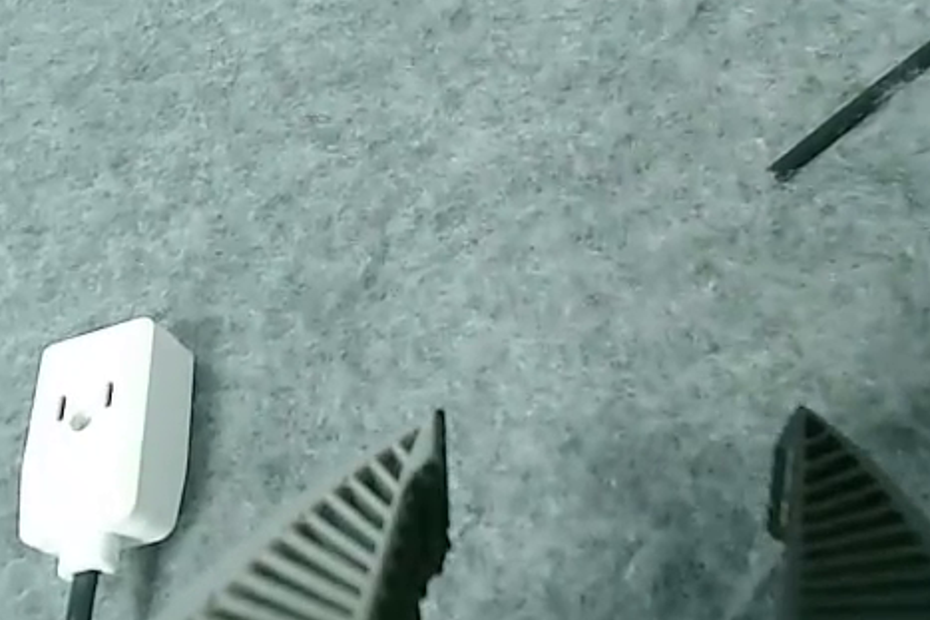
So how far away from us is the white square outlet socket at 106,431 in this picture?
6.9 in.
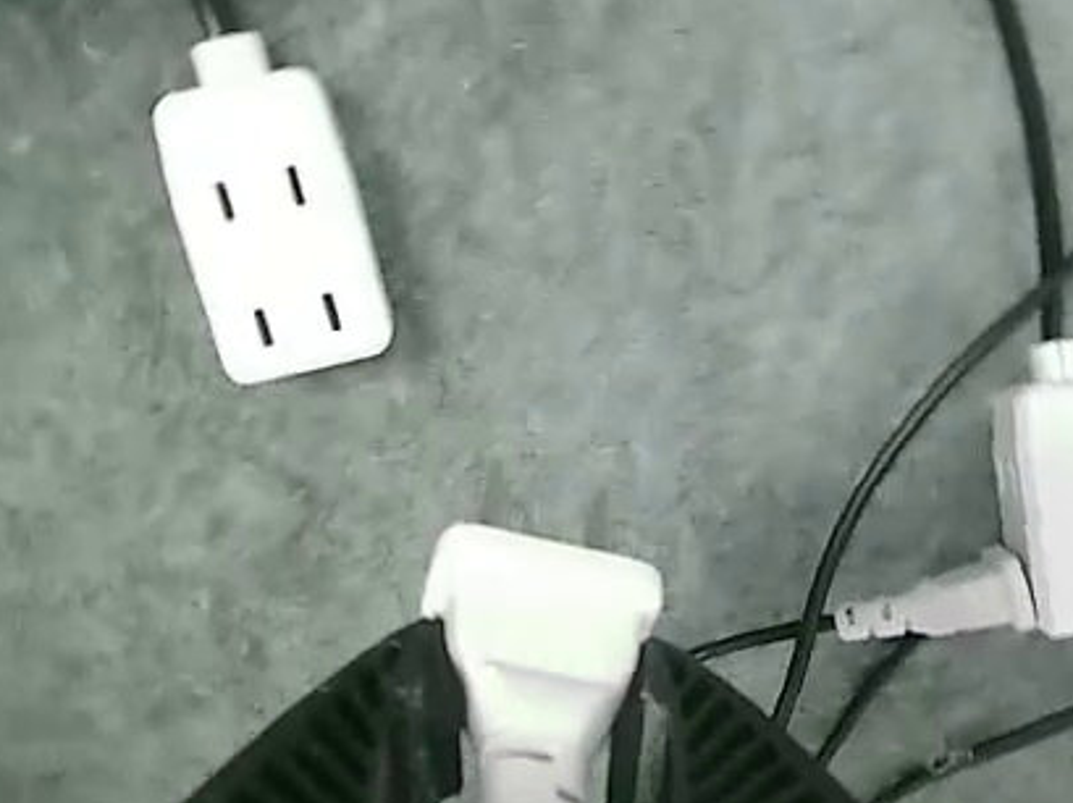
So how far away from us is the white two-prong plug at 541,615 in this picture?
5.0 in.
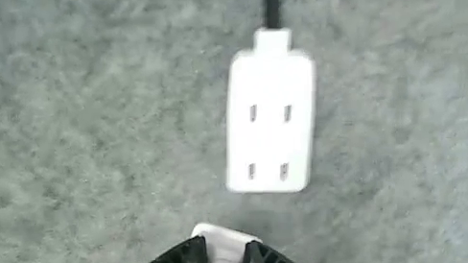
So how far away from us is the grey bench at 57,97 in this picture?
6.2 in.
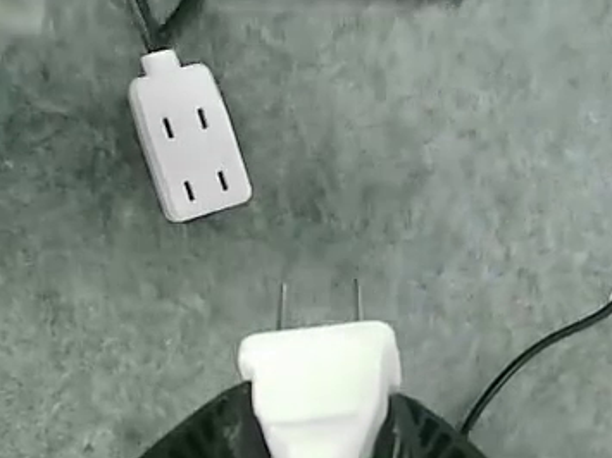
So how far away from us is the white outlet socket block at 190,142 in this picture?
10.4 in.
